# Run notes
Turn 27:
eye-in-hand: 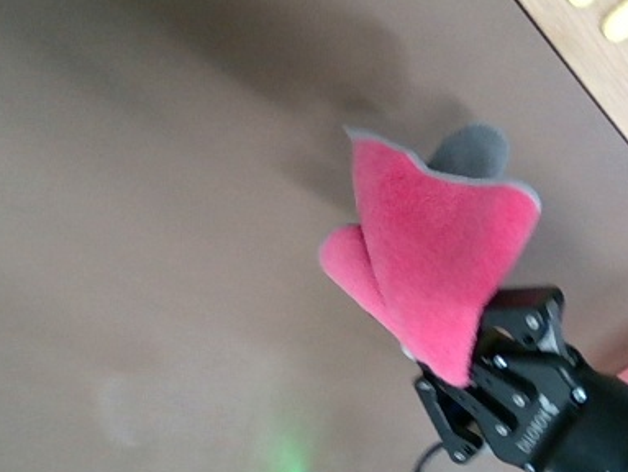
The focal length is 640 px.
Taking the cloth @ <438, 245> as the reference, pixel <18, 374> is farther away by 36.6 cm.
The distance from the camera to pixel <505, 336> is 33.7 cm.
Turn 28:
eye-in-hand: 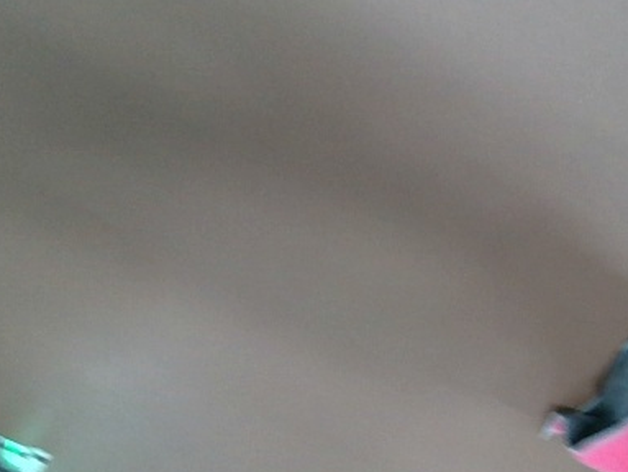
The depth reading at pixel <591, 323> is 56.4 cm.
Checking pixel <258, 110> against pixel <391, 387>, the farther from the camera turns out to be pixel <391, 387>.
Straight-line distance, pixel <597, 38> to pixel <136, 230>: 39.1 cm.
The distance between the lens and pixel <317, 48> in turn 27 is 48.5 cm.
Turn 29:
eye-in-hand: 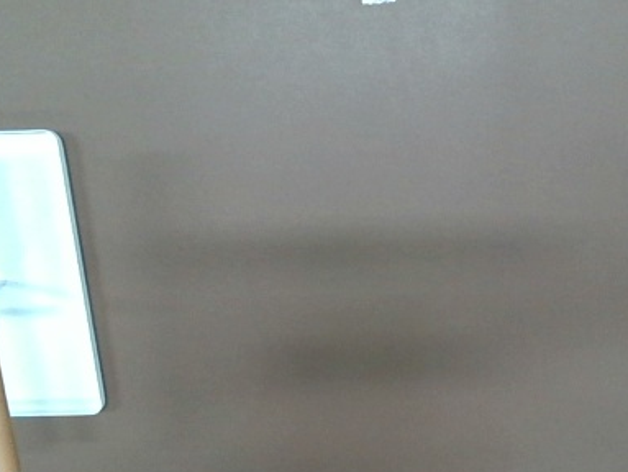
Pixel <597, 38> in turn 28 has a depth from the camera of 45.3 cm.
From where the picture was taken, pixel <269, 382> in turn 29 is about 54.6 cm away.
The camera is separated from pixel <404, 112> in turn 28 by 48.9 cm.
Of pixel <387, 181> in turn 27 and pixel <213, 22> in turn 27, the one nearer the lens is pixel <387, 181> in turn 27.
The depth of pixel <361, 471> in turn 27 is 92.8 cm.
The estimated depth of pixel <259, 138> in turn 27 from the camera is 53.0 cm.
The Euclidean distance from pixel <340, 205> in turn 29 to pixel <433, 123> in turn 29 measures 9.6 cm.
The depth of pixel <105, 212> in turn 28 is 54.5 cm.
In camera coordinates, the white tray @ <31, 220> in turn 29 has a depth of 53.2 cm.
